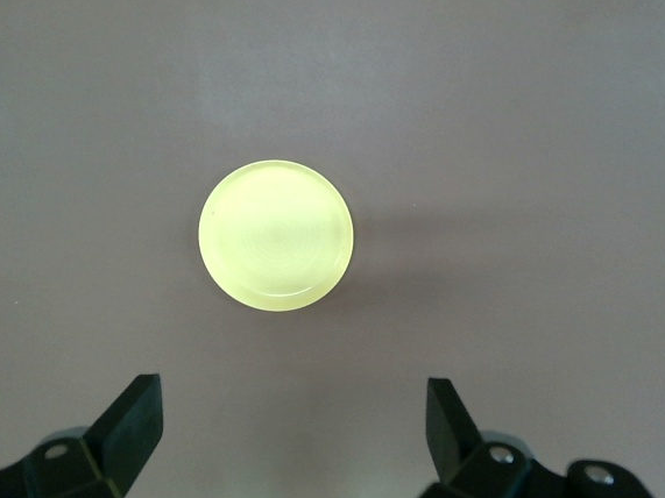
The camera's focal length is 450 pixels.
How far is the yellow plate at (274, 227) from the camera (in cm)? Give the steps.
Real size ≈ 18.6 cm
Edges: (199, 235), (352, 235)
Apparent size = 352 - 199 = 153 px
Distance = focal length × real size / apparent size = 450 × 18.6 / 153 = 54.7 cm
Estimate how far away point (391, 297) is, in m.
0.572
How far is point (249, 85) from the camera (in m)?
0.528
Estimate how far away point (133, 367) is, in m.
0.588
